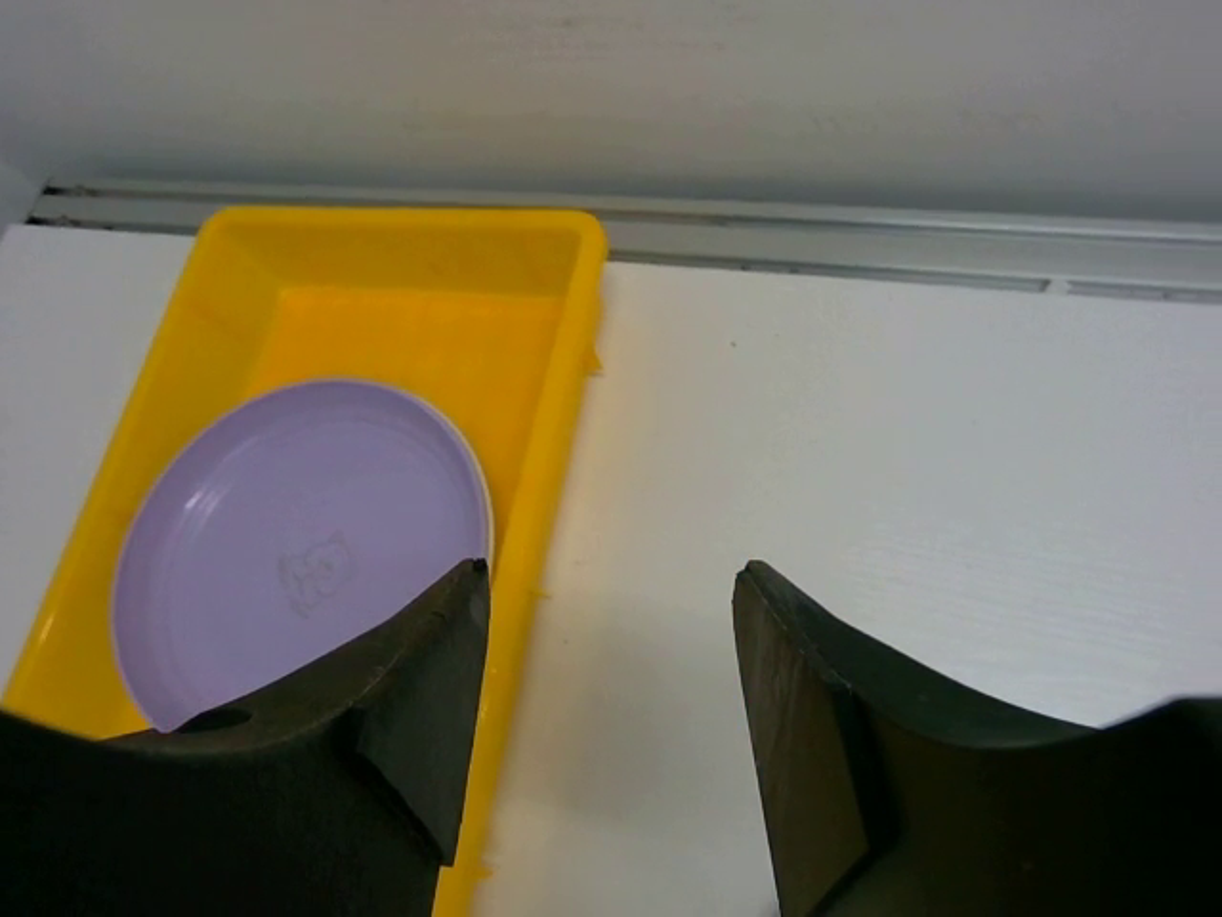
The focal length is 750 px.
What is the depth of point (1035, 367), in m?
0.363
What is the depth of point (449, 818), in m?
0.113
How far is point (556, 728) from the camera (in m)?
0.351
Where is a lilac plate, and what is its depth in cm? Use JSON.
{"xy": [329, 497], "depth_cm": 40.1}
